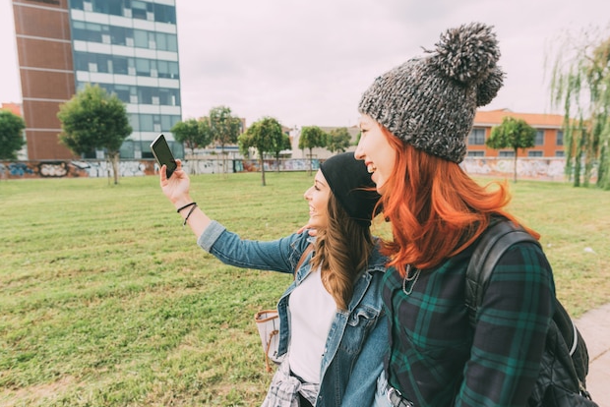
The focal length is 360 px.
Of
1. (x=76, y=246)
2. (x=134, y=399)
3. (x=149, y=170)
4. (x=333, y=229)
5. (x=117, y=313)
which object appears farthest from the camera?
(x=149, y=170)

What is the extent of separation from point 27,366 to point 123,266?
8.49 ft

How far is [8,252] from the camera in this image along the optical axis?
6373mm

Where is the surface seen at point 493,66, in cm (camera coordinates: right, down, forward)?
(50, -36, 95)

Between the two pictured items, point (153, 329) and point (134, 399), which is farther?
point (153, 329)

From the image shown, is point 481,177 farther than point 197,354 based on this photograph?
Yes

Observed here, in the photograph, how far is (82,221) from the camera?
9071 millimetres

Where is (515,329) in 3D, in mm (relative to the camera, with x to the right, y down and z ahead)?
(443, 267, 765)

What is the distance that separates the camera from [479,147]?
4271cm

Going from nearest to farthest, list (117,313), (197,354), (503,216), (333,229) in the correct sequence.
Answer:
1. (503,216)
2. (333,229)
3. (197,354)
4. (117,313)

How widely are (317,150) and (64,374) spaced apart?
191ft

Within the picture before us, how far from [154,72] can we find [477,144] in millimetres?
37119

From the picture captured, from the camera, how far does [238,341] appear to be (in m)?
3.28

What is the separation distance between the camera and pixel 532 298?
2.49ft

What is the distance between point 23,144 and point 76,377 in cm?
3604

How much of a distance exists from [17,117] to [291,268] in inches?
1464

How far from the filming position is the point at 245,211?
10496 mm

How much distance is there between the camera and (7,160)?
105 feet

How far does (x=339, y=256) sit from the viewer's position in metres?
1.37

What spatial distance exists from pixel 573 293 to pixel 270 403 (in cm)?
431

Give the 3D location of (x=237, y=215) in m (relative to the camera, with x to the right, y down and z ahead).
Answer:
(-1.83, 0.33, 9.82)

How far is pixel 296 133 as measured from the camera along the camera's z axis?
61591mm

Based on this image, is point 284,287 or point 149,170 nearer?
point 284,287
